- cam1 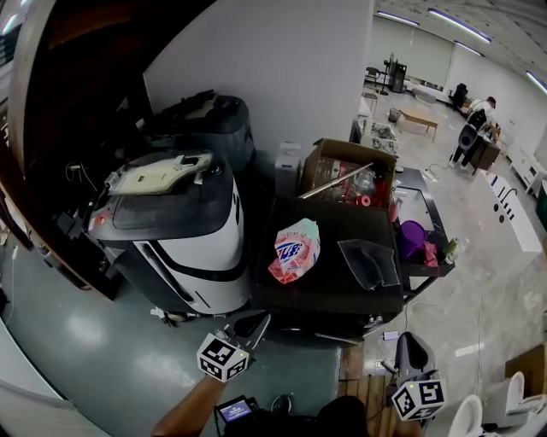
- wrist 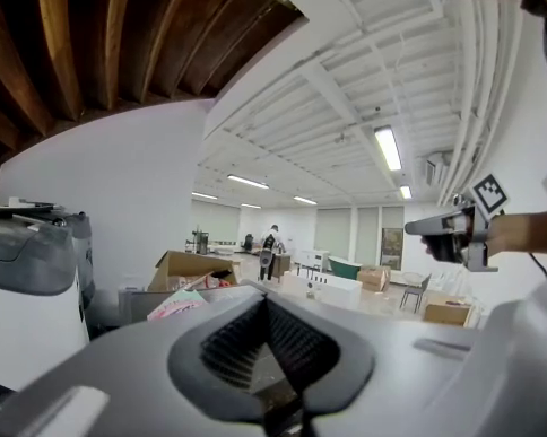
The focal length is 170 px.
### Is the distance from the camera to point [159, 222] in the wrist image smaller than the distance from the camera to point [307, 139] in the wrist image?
yes

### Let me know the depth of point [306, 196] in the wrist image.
roughly 537 cm

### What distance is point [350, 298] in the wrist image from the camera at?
roughly 266 cm

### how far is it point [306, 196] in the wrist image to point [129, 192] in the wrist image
roughly 485 cm

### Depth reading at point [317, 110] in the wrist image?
roughly 178 cm

